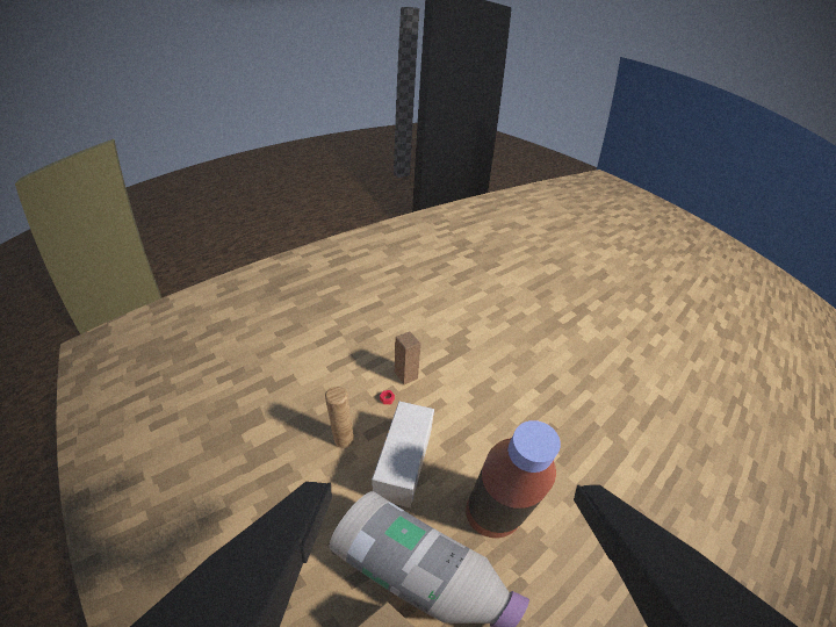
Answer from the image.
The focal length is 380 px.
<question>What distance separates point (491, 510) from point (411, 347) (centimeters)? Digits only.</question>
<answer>17.0</answer>
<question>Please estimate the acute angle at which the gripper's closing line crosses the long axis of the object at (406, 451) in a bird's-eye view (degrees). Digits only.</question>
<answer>79</answer>
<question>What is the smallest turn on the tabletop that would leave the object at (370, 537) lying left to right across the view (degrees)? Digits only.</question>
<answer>33</answer>
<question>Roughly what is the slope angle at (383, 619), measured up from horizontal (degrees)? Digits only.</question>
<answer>0</answer>
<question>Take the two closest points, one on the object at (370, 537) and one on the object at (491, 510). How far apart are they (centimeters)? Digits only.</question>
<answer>2.6</answer>
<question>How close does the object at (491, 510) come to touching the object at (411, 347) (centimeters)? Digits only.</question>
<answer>13.4</answer>
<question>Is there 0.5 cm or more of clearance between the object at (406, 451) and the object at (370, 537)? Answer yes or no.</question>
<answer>yes</answer>
